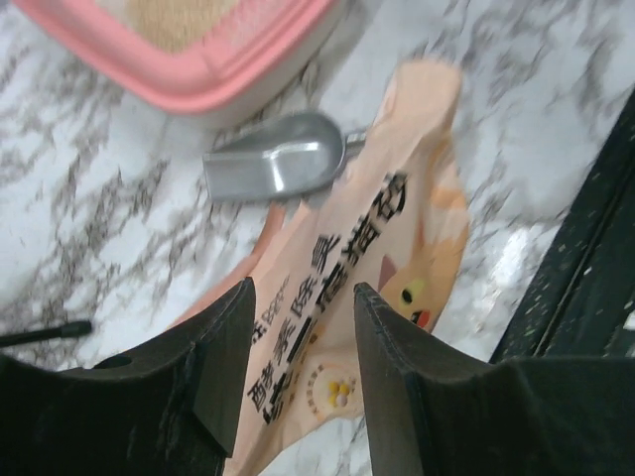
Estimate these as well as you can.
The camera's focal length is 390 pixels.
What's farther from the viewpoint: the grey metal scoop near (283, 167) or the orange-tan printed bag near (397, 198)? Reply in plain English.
the grey metal scoop
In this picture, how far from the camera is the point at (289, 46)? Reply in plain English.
Approximately 335 millimeters.
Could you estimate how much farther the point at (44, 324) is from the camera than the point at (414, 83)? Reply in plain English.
Looks like 149 millimeters.
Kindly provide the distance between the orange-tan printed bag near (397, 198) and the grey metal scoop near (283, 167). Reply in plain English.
approx 206 millimeters
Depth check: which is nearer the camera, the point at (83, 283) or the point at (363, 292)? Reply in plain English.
That would be the point at (363, 292).
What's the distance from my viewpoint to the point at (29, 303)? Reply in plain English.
The camera is 395 millimeters from the point at (29, 303).
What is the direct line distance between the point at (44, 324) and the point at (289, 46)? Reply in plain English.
~362 millimeters
